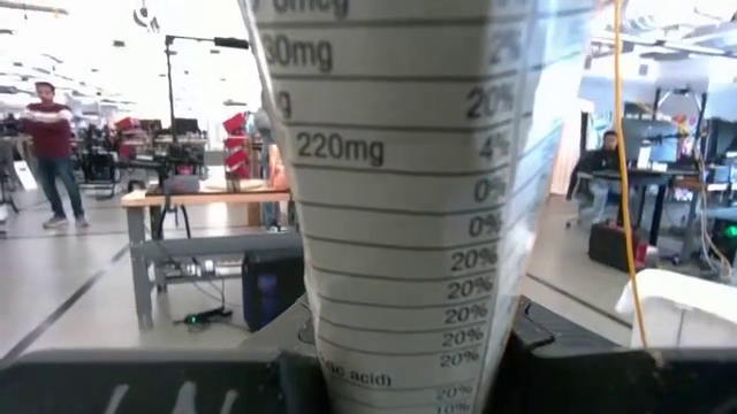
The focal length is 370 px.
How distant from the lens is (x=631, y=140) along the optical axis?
3533mm

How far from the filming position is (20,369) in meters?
0.034

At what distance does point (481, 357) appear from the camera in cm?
5.7

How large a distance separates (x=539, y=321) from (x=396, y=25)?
0.054m

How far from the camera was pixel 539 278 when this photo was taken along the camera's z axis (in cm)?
321.7

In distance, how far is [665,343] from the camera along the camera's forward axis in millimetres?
1637

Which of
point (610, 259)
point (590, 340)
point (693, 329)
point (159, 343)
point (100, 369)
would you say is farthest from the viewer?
point (610, 259)

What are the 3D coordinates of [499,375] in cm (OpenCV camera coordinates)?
(2.4, 3.1, 6.9)

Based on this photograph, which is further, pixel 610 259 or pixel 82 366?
pixel 610 259

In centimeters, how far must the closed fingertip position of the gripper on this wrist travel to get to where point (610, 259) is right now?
407.6

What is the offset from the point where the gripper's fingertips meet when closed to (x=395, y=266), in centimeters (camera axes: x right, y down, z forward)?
(-0.7, -1.2, -6.1)

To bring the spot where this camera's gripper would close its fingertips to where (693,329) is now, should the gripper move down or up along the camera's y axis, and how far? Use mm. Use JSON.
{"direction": "down", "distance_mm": 482}

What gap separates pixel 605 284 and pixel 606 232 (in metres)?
0.643

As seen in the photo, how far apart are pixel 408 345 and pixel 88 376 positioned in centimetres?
3.7

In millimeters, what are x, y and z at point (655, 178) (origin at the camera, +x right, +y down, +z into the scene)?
(2654, -299, 3439)

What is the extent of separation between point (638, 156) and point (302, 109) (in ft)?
14.407

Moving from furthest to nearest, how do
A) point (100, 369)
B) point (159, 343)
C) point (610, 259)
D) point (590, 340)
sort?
1. point (610, 259)
2. point (159, 343)
3. point (590, 340)
4. point (100, 369)

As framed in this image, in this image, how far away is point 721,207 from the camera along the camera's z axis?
11.820ft

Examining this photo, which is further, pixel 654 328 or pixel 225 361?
pixel 654 328

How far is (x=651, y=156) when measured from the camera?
11.627 feet

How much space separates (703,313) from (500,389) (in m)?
2.020

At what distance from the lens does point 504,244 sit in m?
0.050

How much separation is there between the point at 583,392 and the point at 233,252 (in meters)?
2.240

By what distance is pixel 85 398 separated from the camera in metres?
0.035

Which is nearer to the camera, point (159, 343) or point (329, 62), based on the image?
point (329, 62)

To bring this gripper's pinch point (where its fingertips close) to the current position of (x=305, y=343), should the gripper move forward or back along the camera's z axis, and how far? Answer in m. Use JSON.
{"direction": "back", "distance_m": 0.050}

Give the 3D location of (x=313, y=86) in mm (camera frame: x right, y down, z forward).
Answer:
(-6, -14, 41)
